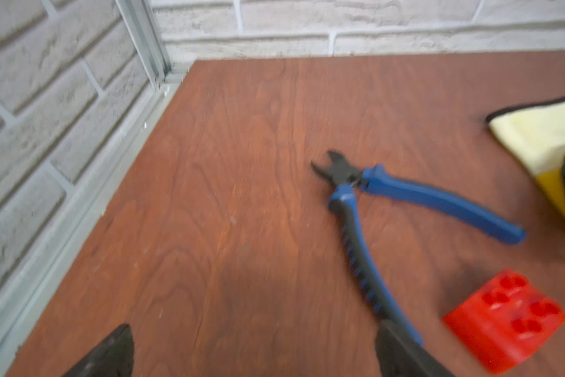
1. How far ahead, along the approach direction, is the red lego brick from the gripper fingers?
Approx. 1.0 in
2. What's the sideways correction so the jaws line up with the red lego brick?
Right by 5.4 in
